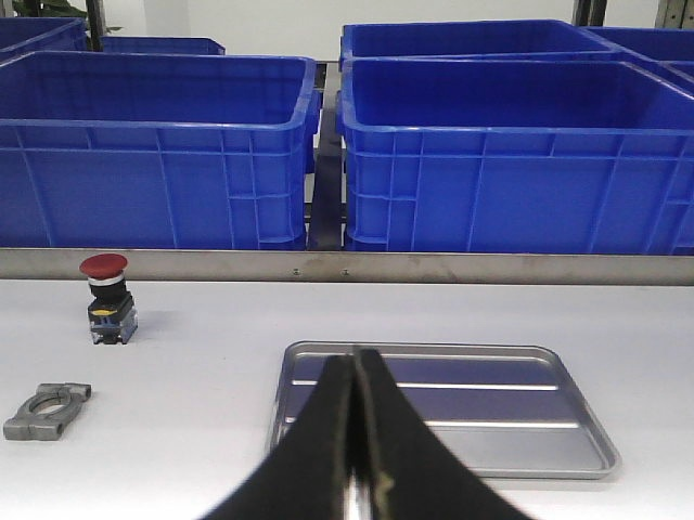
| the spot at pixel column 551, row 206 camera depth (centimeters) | 57.9 |
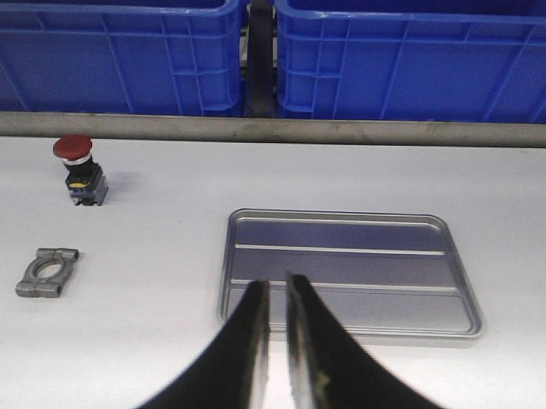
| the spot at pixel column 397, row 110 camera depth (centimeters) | 55.4 |
